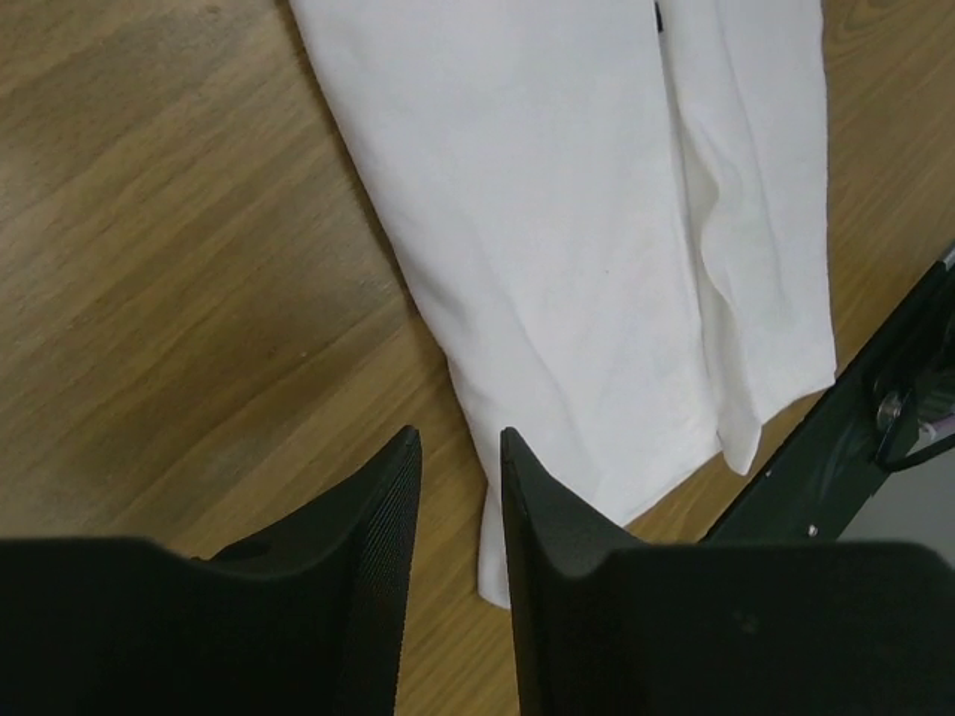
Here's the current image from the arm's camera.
State the distance between the gripper fingertips and the white cloth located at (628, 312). [centimetres] A rough figure will do. Answer in a sentence. -> From the end effector fingertips to the white cloth it is 12 cm.
